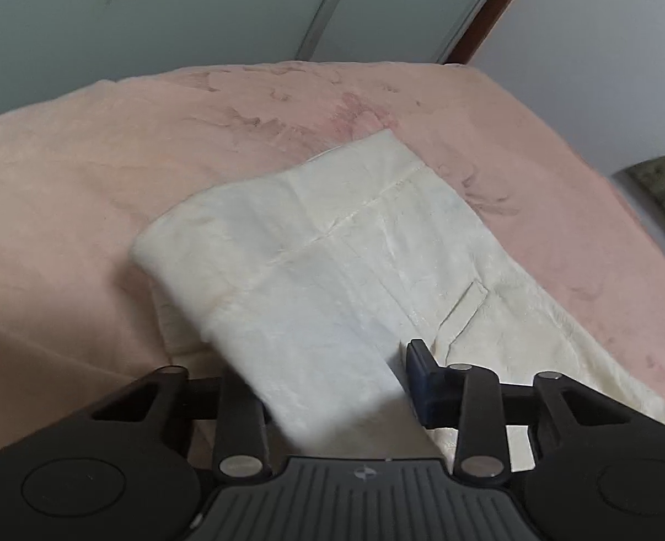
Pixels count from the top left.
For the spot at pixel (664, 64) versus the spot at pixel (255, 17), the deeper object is the spot at pixel (664, 64).
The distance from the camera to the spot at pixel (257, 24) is 28 in.
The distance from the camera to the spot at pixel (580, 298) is 13 in.
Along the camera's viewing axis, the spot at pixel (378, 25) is 38 in out.
